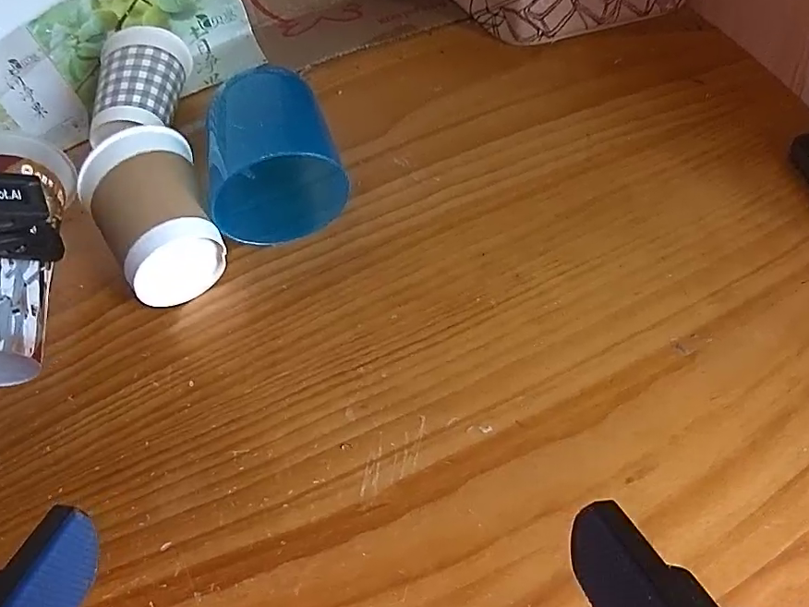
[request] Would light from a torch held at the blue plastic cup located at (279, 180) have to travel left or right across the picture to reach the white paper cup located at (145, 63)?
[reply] left
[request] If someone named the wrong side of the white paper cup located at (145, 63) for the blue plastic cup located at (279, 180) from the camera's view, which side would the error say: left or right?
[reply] left
